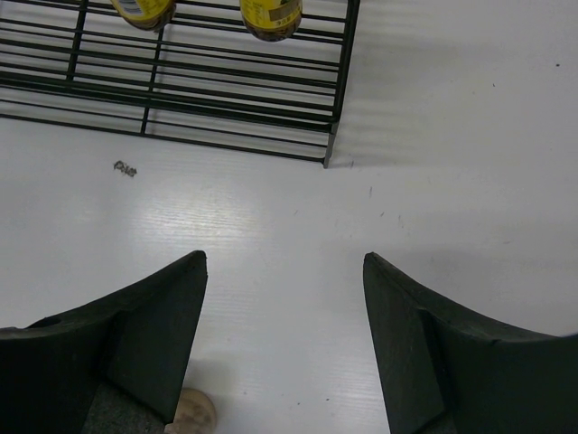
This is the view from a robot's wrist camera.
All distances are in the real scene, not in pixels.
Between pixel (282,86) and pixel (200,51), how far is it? 4 in
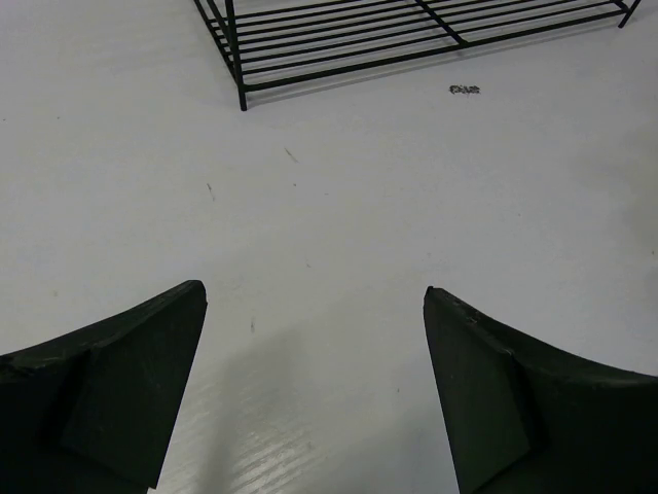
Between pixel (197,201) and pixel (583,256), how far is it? 10 in
